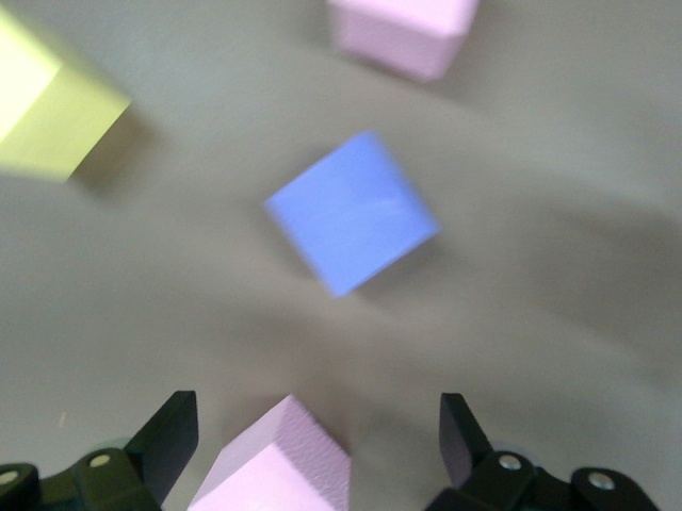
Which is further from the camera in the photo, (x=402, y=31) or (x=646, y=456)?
(x=646, y=456)

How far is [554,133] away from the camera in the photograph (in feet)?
0.820

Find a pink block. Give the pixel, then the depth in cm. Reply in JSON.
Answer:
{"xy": [279, 461], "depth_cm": 21.1}

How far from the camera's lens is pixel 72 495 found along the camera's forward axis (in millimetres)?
97

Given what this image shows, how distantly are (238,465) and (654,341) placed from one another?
0.264 m

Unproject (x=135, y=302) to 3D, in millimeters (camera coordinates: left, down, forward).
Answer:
(136, 28, 268)

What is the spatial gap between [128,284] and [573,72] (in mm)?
308

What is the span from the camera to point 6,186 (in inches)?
10.37

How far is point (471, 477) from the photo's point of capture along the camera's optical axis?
98mm

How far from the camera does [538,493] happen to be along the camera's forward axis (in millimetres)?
99

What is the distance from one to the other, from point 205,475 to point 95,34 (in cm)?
29.3

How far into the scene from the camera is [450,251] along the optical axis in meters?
0.259

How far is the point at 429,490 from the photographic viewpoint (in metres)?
0.274

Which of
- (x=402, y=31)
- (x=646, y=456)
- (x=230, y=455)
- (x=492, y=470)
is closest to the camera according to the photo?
(x=492, y=470)

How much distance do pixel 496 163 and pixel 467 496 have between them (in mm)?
211

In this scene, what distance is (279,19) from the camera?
0.249 m

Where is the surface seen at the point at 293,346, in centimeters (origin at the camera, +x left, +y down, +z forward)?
(3.3, 5.6, 26.8)
